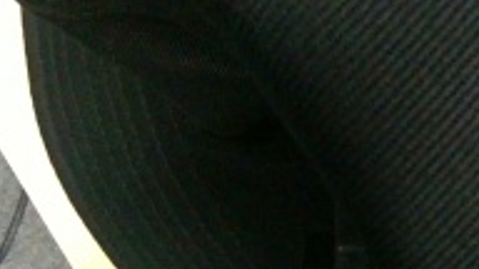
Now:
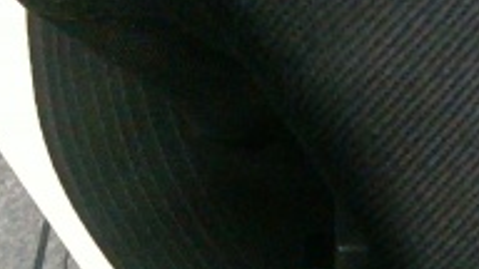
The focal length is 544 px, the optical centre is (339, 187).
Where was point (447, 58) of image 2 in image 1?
moved
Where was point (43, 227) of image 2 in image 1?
hidden
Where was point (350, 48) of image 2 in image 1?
moved
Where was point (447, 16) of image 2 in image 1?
moved
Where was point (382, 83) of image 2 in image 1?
moved
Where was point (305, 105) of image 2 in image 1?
on the gripper
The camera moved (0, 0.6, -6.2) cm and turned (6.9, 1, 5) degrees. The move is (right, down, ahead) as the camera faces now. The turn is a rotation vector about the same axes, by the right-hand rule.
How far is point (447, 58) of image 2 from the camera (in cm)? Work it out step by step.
In image 1: it moved, so can't triangulate
Estimated depth ≈ 5.8 cm
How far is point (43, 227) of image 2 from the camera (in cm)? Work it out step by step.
In image 1: hidden, so can't triangulate
Estimated depth ≈ 97.4 cm
